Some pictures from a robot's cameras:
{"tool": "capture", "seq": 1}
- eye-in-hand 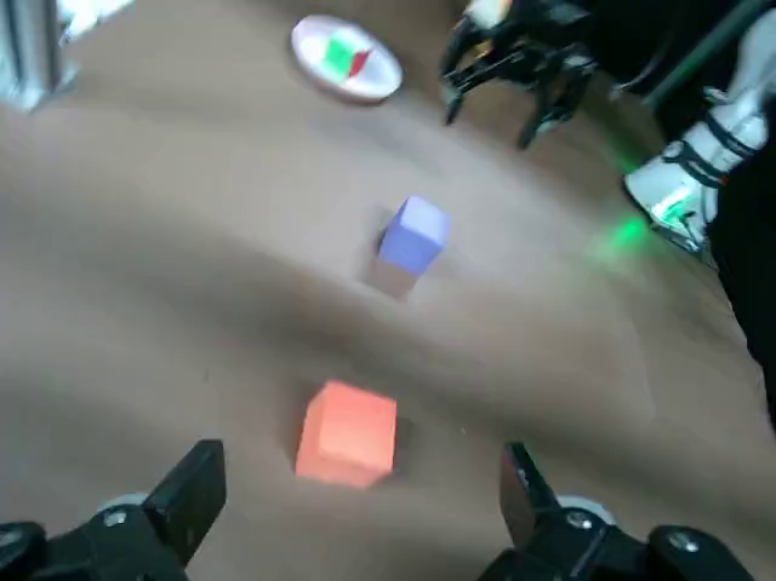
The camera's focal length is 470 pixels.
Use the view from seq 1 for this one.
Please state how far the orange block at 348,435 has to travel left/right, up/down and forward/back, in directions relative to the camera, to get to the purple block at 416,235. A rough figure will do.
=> Right by 6 centimeters, then up by 18 centimeters, then forward by 17 centimeters.
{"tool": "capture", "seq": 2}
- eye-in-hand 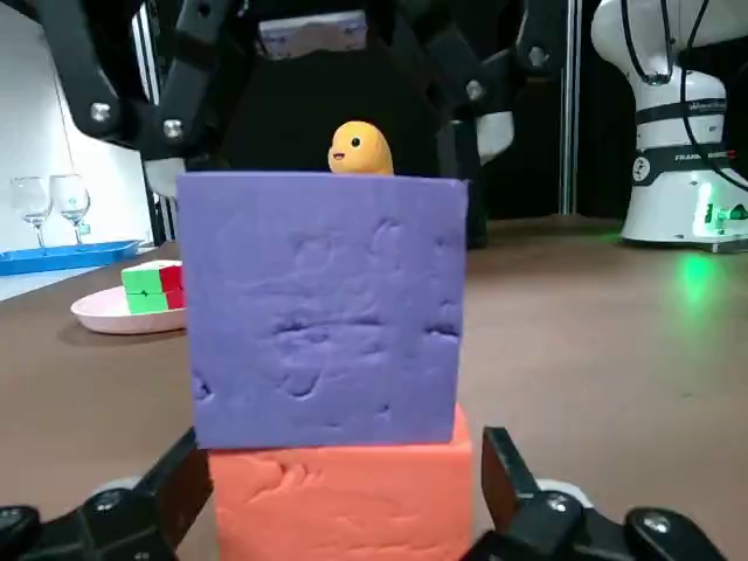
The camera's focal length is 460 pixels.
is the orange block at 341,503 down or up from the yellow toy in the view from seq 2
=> Down.
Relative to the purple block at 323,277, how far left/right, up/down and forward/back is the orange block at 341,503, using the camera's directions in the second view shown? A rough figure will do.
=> Right by 0 centimeters, then down by 5 centimeters, then forward by 1 centimeter.
